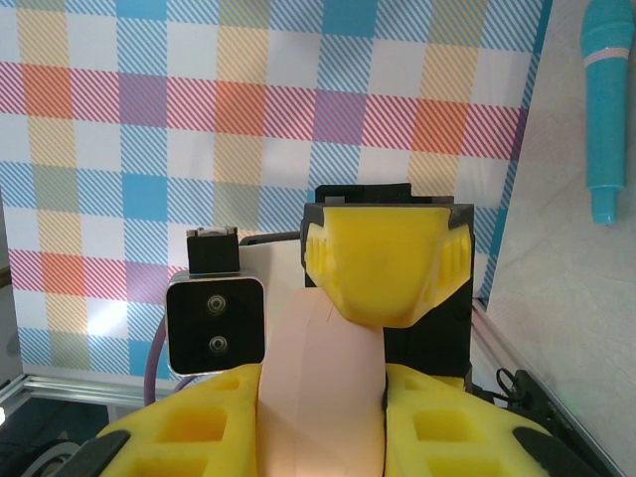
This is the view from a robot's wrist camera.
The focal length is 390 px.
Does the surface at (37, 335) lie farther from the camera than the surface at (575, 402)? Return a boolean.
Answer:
True
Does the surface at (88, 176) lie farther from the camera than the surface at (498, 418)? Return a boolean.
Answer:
True
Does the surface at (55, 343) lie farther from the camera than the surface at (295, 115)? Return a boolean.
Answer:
True
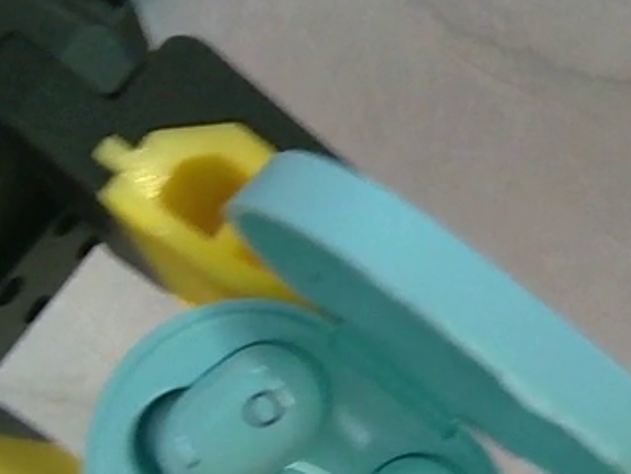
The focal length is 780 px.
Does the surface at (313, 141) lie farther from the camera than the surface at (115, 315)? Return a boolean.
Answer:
False
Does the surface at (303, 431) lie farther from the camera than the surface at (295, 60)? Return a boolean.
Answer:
False
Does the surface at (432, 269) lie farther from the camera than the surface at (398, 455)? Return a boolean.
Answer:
False
